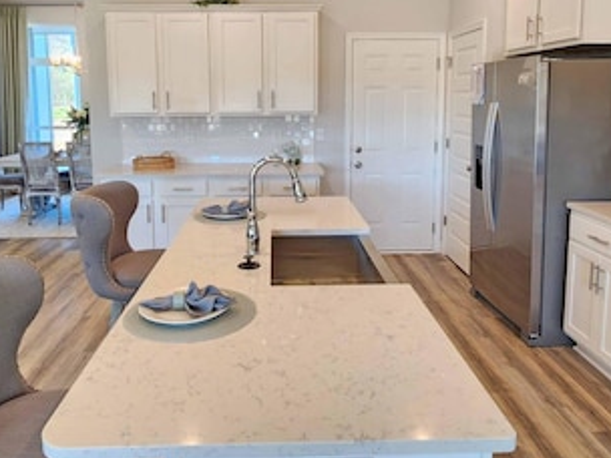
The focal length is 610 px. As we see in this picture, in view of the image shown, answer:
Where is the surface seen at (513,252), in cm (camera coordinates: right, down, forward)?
(126, 13, 380)

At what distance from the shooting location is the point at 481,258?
14.2 ft

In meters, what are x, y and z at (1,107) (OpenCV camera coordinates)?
(-4.83, -1.93, 9.44)

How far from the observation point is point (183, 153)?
549 centimetres

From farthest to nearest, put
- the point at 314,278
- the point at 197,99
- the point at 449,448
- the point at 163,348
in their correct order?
the point at 197,99 → the point at 314,278 → the point at 163,348 → the point at 449,448

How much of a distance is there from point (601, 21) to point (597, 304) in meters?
1.53

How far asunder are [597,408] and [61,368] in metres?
2.75

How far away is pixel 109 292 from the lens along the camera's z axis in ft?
9.29

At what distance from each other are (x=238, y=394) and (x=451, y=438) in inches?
15.8

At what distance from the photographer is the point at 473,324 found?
4.03 metres

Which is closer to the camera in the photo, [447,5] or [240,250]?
[240,250]

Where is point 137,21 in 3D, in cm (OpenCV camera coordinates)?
(-138, -171, 490)

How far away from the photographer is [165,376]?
1.28 meters

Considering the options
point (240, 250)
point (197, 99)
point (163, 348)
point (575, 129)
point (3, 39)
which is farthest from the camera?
point (3, 39)

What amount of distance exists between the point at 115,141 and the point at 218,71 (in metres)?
1.18

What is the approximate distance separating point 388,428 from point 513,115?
9.80 ft

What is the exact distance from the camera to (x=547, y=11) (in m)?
3.68

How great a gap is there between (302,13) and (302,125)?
3.24 feet

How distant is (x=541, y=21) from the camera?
148 inches

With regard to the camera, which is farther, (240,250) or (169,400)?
(240,250)

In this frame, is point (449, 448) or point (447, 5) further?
point (447, 5)

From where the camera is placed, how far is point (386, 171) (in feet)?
18.4

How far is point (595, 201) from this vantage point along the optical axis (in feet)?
11.4
